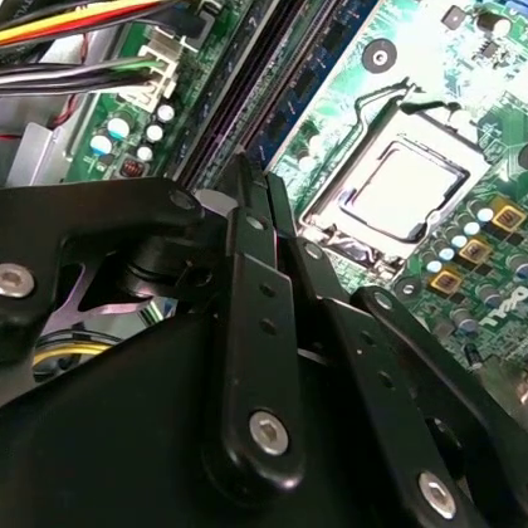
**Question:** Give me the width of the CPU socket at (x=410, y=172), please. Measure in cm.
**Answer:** Approx. 6.5 centimeters

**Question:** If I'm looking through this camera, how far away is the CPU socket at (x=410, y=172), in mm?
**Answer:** Approx. 189 millimeters

